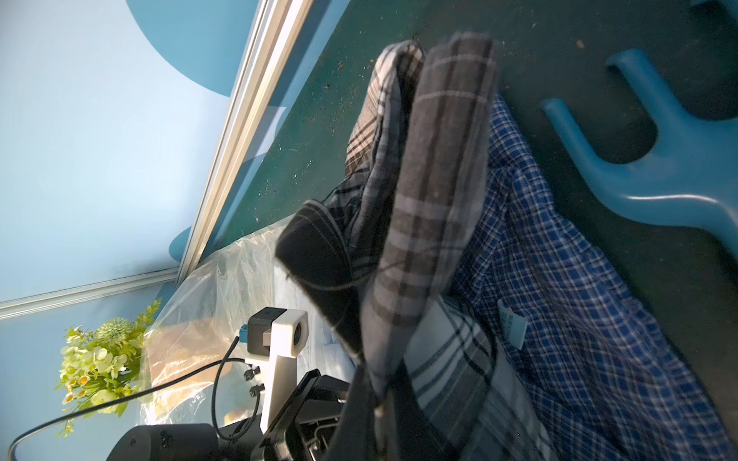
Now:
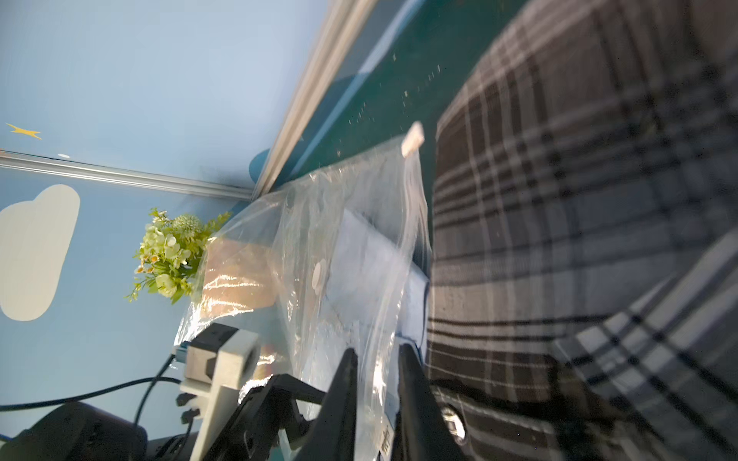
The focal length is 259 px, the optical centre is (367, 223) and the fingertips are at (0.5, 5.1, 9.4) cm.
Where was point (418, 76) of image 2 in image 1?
[299, 163]
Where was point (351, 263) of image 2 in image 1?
[290, 302]
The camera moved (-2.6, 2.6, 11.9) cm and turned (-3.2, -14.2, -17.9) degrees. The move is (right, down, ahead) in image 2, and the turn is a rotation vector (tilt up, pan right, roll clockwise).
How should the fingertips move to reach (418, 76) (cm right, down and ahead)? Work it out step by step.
Same point in image 1: (299, 163)
Lens distortion: small
Without the rotation = (299, 163) rotated by (3.2, 14.2, 17.9) degrees = (387, 141)
Parallax in y = 141 - 76 = 65 px
Pixels from centre = 141 - 223 = -82 px
Depth = (focal length × move down - pixels from centre × move ahead) / parallax = (259 × 2.6 - (-82) × 11.9) / 65 = (673.4 - (-975.8)) / 65 = 1649.2 / 65 = 25.4 cm
Right of the camera ≈ 5.1 cm
Down from the camera ≈ -13.5 cm
Offset = (right, down, depth) - fingertips = (5.1, -13.5, 25.4) - (0.5, 5.1, 9.4) = (4.6, -18.6, 16.0) cm
Would closing now pinch that exact spot? no
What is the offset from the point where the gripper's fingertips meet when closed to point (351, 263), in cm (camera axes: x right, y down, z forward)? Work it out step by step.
Same point in image 1: (290, 302)
Lens distortion: small, but non-square pixels can throw off triangulation
Depth ≈ 33.2 cm
Right of the camera ≈ -2.0 cm
Down from the camera ≈ 4.8 cm
Offset = (right, down, depth) - fingertips = (-2.0, 4.8, 33.2) - (0.5, 5.1, 9.4) = (-2.5, -0.3, 23.8) cm
Would closing now pinch that exact spot? no
